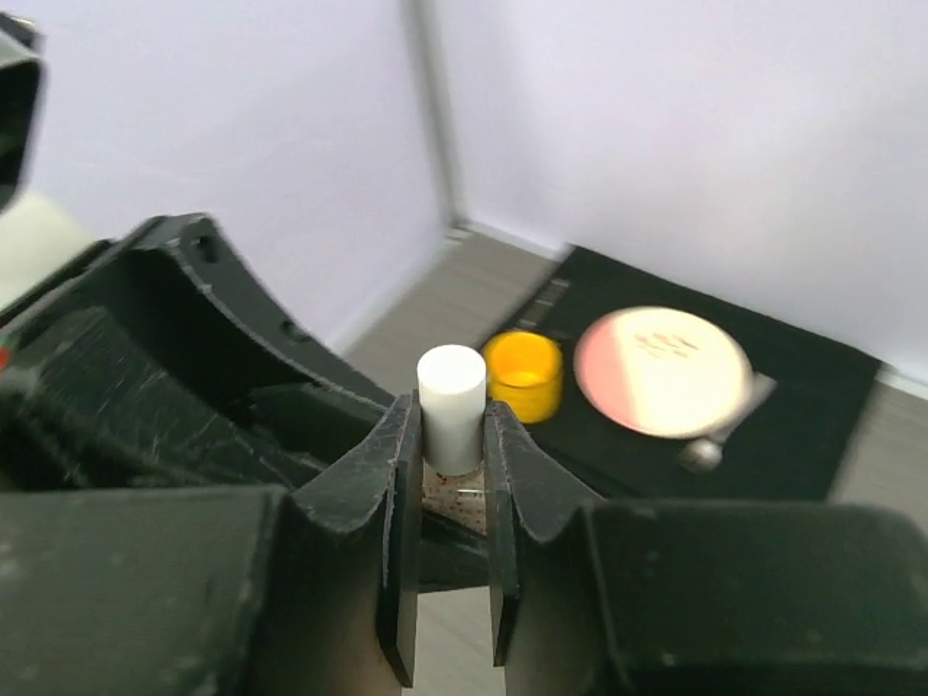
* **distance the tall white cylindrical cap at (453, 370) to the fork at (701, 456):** 60.6 cm
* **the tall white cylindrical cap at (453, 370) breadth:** 1.4 cm
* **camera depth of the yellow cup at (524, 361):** 72.9 cm
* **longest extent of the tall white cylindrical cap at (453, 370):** 3.3 cm
